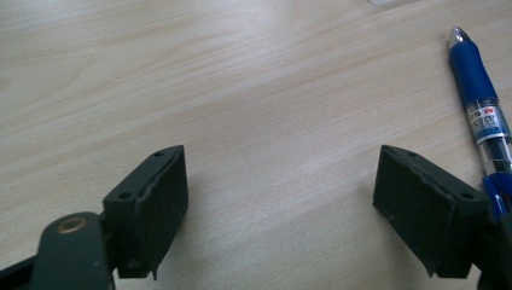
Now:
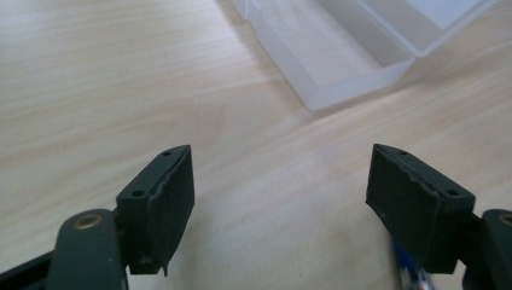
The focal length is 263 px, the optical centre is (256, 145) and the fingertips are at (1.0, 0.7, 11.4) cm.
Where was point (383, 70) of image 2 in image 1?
out of view
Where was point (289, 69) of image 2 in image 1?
out of view
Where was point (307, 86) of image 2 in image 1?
out of view
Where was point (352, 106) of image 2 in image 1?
[412, 2]
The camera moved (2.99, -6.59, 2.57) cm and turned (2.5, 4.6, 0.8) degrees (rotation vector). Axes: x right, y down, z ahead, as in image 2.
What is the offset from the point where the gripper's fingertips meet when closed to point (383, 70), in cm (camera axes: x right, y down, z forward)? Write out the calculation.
Match in image 1: out of view, so can't triangulate
Estimated depth ≈ 16.1 cm
Right of the camera = (x − centre x) × depth ÷ focal length = (383 − 256) × 16.1 ÷ 263 = 7.8 cm
Down from the camera = (y − centre y) × depth ÷ focal length = (70 − 145) × 16.1 ÷ 263 = -4.6 cm
Offset = (right, down, depth) − fingertips = (7.8, -4.6, 16.1) − (1.0, 0.7, 11.4) = (6.8, -5.3, 4.7) cm
Between the fingers? no
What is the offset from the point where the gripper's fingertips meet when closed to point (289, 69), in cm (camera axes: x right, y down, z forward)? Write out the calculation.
Match in image 1: out of view, so can't triangulate
Estimated depth ≈ 15.9 cm
Right of the camera = (x − centre x) × depth ÷ focal length = (289 − 256) × 15.9 ÷ 263 = 2.0 cm
Down from the camera = (y − centre y) × depth ÷ focal length = (69 − 145) × 15.9 ÷ 263 = -4.6 cm
Offset = (right, down, depth) − fingertips = (2.0, -4.6, 15.9) − (1.0, 0.7, 11.4) = (1.0, -5.3, 4.5) cm
Between the fingers? no
